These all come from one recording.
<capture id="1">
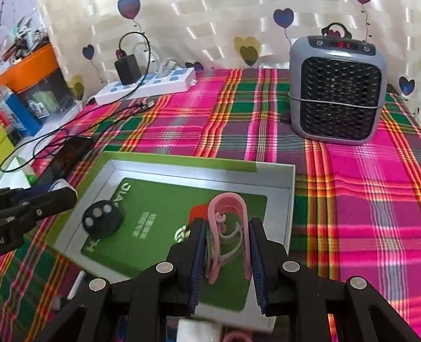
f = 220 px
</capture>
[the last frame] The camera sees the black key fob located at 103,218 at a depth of 0.222 m.
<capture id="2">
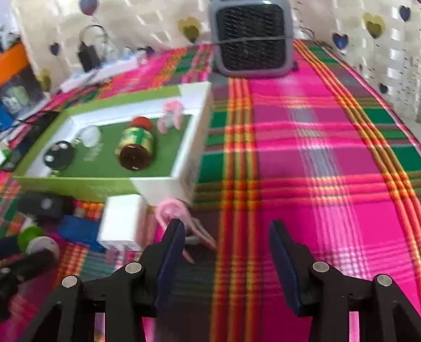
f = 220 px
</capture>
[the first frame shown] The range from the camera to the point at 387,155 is 0.224 m.
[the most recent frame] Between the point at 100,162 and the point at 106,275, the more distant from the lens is the point at 100,162.
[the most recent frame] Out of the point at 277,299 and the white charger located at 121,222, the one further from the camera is the white charger located at 121,222.
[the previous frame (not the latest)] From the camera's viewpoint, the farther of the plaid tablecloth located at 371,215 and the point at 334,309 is the plaid tablecloth located at 371,215.
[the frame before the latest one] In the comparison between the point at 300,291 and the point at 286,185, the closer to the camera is the point at 300,291.
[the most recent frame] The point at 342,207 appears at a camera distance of 0.144 m.
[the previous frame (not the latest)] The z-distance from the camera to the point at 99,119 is 0.438 m.
